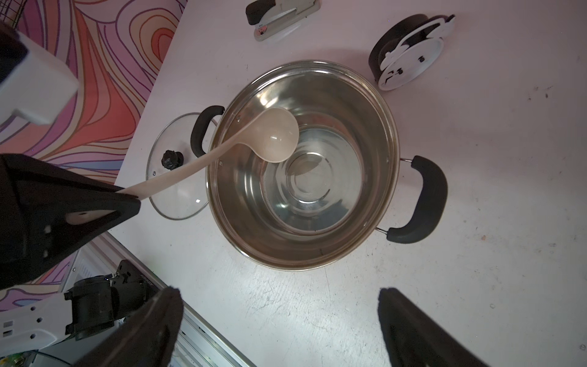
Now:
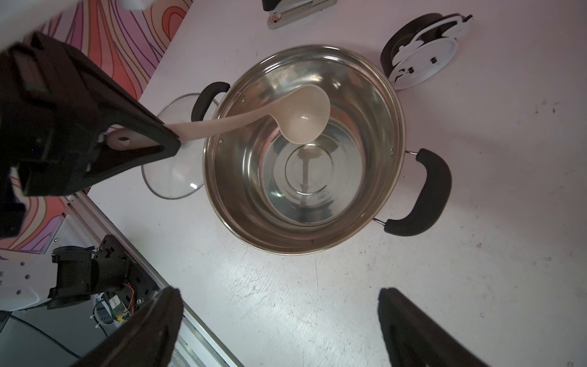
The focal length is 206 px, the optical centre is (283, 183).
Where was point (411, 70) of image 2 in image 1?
[400, 71]
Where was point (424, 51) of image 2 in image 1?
[410, 53]
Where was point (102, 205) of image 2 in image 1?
[114, 232]
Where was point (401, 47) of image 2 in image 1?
[387, 53]
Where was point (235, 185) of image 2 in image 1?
[239, 203]
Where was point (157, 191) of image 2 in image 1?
[165, 213]
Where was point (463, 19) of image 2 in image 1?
[446, 20]
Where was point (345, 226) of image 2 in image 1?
[349, 236]
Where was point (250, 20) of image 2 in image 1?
[237, 34]
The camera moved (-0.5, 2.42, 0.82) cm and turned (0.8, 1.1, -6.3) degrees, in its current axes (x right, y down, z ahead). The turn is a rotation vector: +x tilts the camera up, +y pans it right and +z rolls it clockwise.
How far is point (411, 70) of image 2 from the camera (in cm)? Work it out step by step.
Match in image 1: (400, 71)
Lens distortion: small, but non-square pixels can throw off triangulation
Depth by eye ≈ 30.6 cm
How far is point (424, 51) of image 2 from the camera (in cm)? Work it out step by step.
Match in image 1: (410, 53)
Lens distortion: small, but non-square pixels can throw off triangulation
Depth by eye ≈ 27.7 cm
